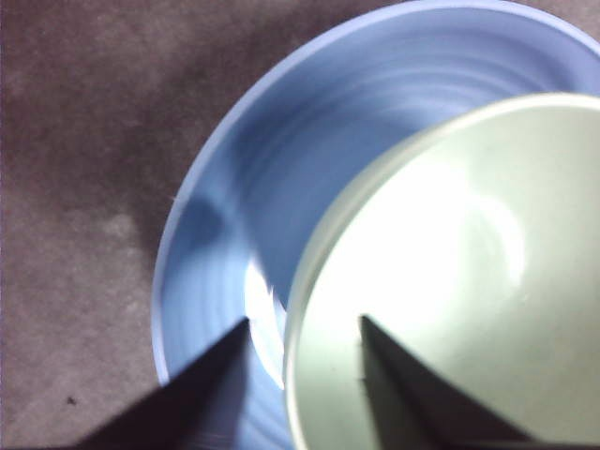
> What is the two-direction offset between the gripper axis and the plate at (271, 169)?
left 1.3 cm, then up 3.8 cm
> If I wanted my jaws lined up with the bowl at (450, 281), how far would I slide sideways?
right 5.5 cm
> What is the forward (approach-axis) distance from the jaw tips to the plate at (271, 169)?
3.8 cm
